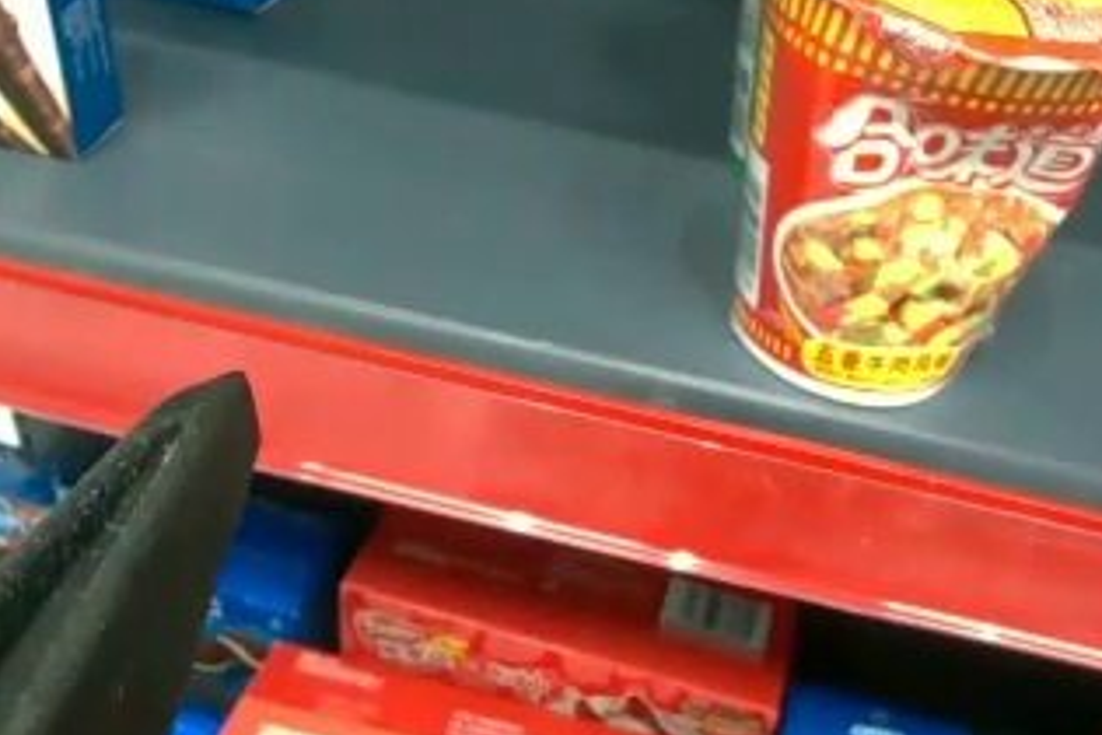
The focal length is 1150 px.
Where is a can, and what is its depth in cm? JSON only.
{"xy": [970, 33], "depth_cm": 23.1}
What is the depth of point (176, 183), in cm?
33.3
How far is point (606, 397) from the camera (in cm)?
30.2
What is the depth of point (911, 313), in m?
0.283
